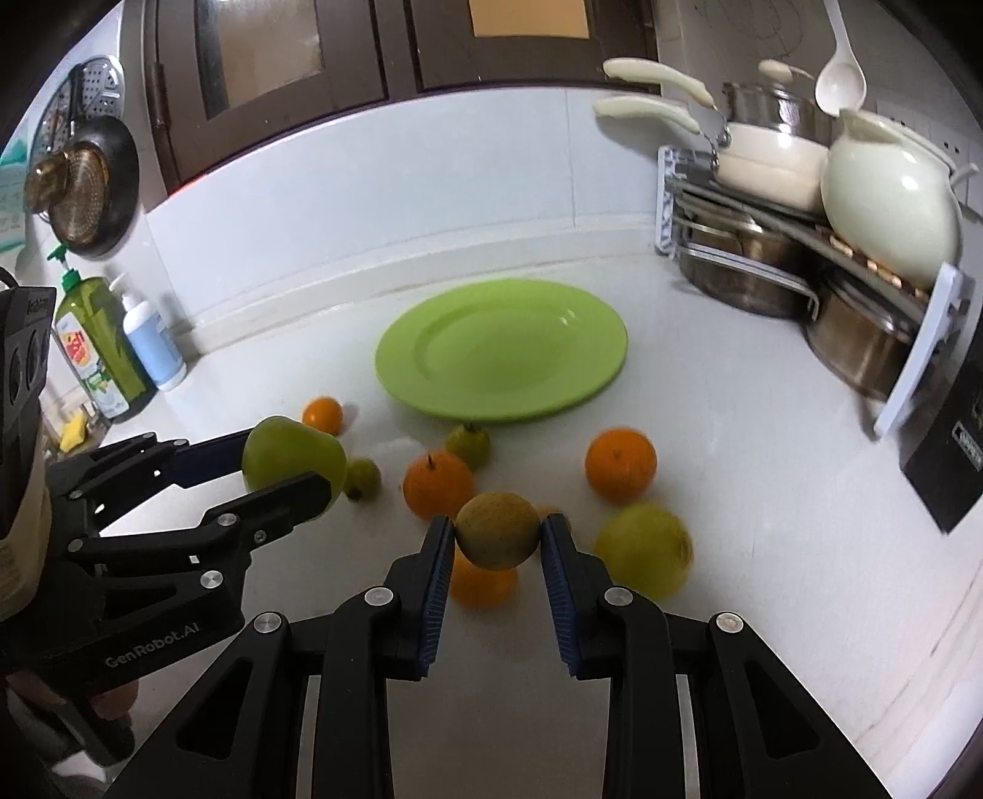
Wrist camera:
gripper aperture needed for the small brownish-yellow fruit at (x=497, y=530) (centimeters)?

2.8 centimeters

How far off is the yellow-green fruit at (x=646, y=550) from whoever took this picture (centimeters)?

14.5 centimeters

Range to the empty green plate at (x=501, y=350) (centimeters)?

32.8 centimeters

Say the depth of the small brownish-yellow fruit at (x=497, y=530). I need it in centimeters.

11.3 centimeters

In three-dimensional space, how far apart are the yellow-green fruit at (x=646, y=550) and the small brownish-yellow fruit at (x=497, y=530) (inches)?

2.9 inches

